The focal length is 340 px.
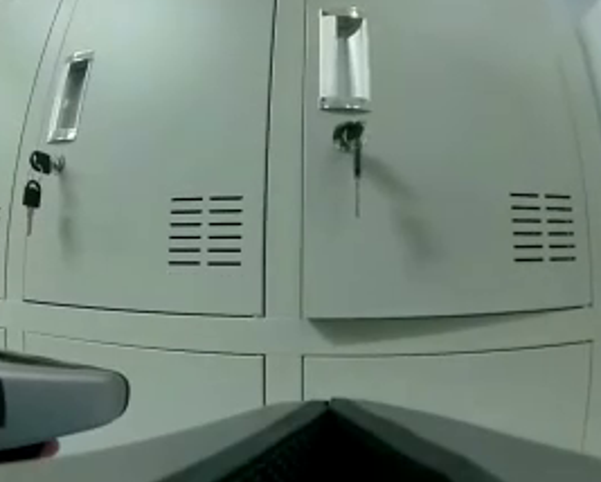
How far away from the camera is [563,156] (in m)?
0.255

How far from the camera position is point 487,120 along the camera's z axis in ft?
0.873

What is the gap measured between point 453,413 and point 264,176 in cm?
25.5

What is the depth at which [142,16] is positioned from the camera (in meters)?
0.319

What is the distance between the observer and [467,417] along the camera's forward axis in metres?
0.246

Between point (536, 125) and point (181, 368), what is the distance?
387 millimetres

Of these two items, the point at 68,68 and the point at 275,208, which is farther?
the point at 68,68

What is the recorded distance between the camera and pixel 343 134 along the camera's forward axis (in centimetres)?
27.8

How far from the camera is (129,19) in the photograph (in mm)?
321

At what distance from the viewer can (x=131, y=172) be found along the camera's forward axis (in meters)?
0.301

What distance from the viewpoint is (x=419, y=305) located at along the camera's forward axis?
10.22 inches

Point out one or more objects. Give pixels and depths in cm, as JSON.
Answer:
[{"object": "dangling key", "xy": [354, 143], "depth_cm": 27.6}]

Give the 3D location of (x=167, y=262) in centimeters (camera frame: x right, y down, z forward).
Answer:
(-11.6, 1.9, 28.8)

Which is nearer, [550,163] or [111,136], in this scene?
[550,163]

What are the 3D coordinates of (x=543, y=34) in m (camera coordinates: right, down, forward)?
(0.249, -0.215, 0.267)

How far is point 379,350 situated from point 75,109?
1.260 feet

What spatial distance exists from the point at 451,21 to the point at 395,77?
0.093 meters
